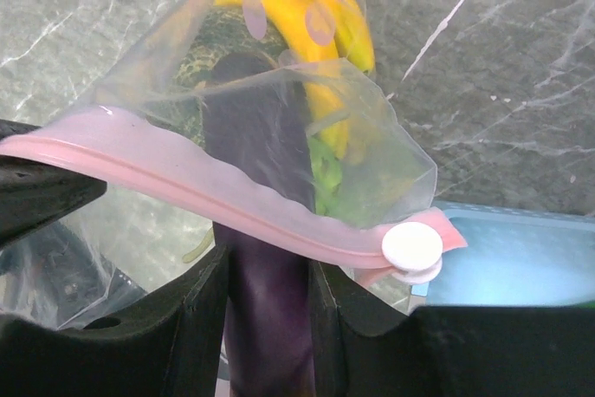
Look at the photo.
Which way the dark purple eggplant at (272, 364) moves to reach the light-blue basket at (542, 259), left or right in the image: right.
the light-blue basket at (542, 259) is the destination; in depth from the camera, the dark purple eggplant at (272, 364) goes farther
In image terms, the vertical direction the light-blue basket at (542, 259) must move to reach the dark purple eggplant at (272, 364) is down.
